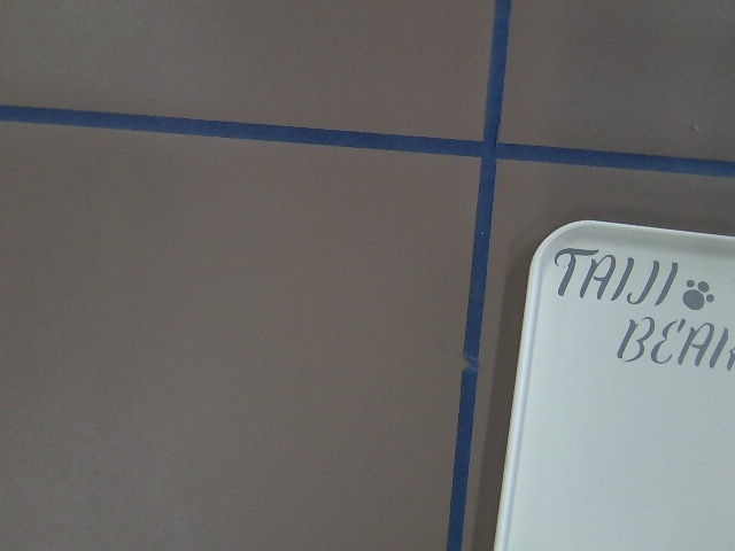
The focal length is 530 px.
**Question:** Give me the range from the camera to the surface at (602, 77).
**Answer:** around 331 millimetres

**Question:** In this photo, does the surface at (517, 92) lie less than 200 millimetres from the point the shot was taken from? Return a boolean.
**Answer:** false

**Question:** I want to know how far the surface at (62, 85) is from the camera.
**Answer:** around 334 millimetres

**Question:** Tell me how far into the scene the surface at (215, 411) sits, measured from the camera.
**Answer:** around 346 millimetres

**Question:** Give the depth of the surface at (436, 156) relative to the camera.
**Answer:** around 335 millimetres

